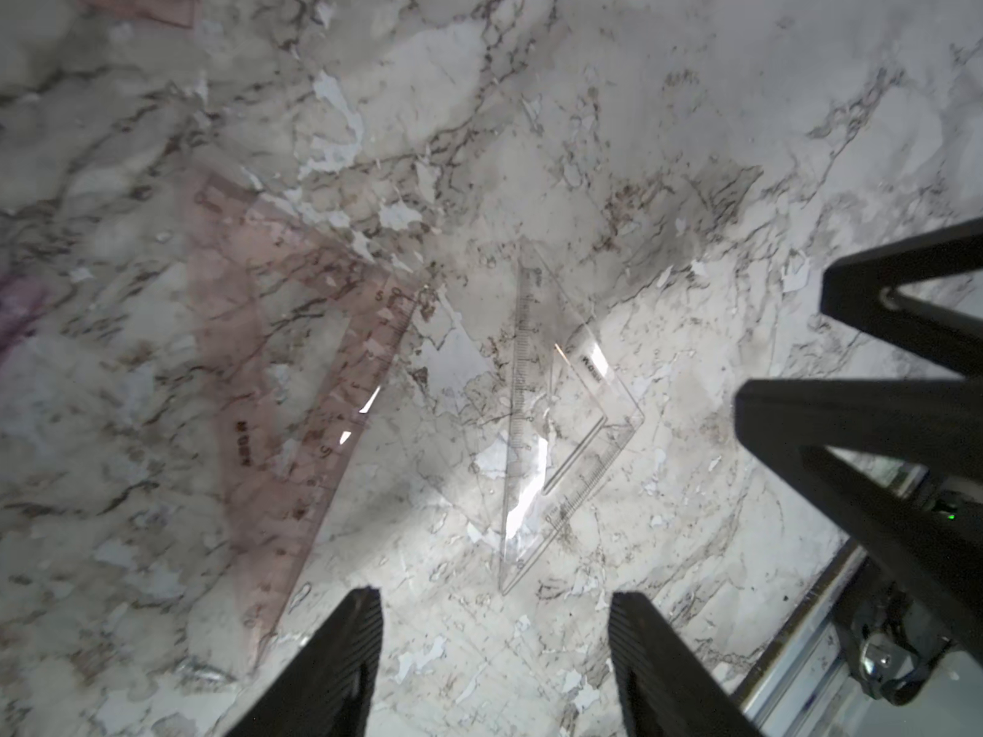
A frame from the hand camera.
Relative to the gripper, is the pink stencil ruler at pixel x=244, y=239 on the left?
yes
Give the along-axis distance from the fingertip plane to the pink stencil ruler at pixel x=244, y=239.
5.6cm
